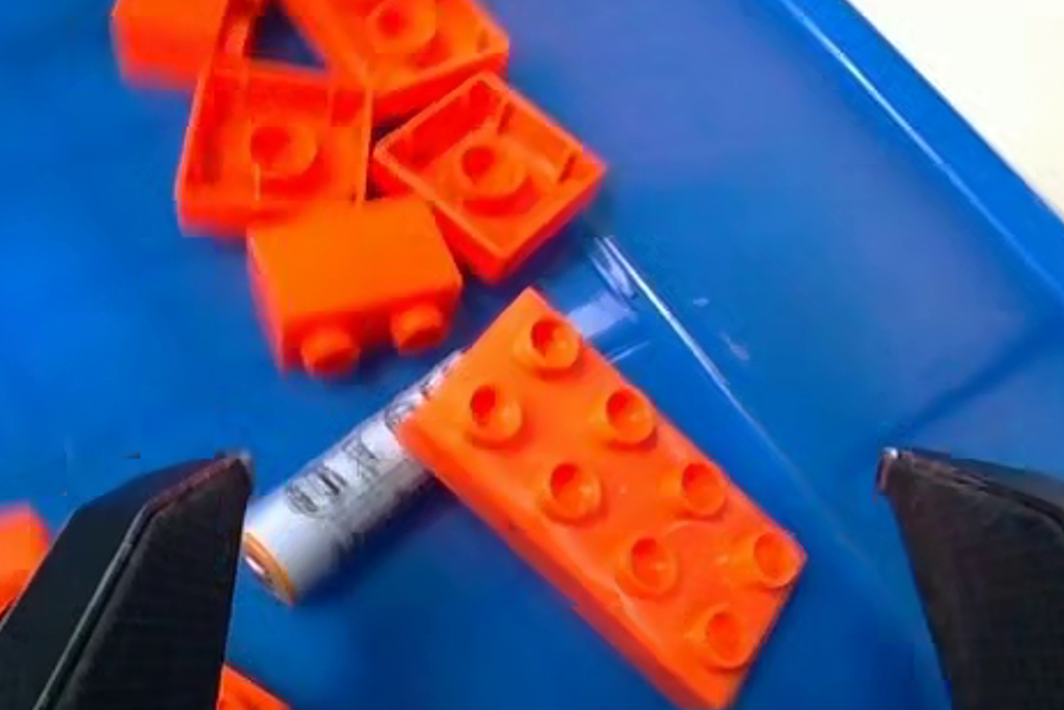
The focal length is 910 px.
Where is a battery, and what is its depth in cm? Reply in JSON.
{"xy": [305, 526], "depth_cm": 12.8}
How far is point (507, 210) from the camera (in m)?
0.160
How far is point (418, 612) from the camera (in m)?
0.137
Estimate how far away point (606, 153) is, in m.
0.163
